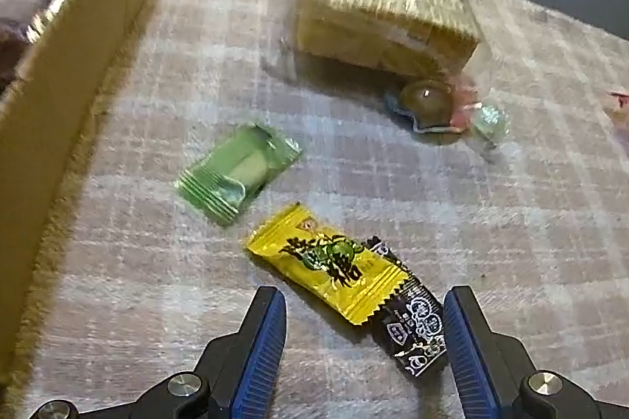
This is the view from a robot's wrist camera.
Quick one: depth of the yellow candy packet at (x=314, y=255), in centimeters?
Somewhere near 14.4 cm.
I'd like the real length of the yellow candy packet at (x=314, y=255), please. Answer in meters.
0.048 m.
